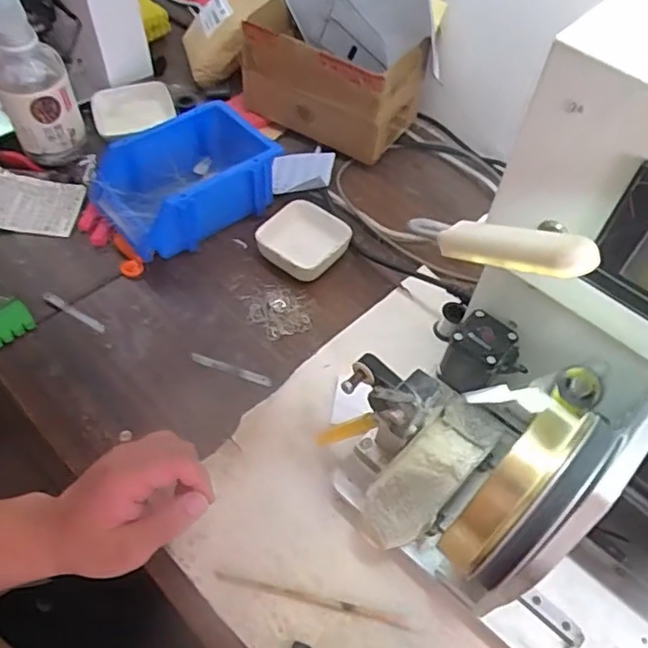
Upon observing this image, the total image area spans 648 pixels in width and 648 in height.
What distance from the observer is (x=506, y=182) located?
369 millimetres

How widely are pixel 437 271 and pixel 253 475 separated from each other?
307mm

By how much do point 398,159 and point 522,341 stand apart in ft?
1.226

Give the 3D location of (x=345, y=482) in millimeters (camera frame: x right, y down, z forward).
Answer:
(18, 130, 496)

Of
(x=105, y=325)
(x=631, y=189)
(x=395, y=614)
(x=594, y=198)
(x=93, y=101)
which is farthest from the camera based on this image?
(x=93, y=101)

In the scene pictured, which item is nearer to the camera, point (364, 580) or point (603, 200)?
point (603, 200)

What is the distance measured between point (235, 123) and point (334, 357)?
11.72 inches

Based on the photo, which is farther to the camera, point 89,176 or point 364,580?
point 89,176

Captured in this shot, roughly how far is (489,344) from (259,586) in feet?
0.851

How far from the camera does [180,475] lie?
0.433 m

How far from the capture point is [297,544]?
0.495 meters

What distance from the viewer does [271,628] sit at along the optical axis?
44.8 cm

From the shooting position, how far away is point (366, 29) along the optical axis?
76.9 centimetres

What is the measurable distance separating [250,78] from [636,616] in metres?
0.693

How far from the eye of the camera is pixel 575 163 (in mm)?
337

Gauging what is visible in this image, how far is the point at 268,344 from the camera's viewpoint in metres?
0.605

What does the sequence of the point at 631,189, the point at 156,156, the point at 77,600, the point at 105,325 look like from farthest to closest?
1. the point at 156,156
2. the point at 105,325
3. the point at 77,600
4. the point at 631,189

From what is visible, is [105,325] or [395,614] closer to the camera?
[395,614]

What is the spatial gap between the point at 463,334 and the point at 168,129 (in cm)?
41.7

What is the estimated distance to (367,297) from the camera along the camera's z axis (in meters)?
0.649

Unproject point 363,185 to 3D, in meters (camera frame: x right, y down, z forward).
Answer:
(0.050, -0.174, 0.764)

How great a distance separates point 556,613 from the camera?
1.463 feet

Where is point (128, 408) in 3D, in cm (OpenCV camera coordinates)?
(-17.6, 7.6, 54.5)
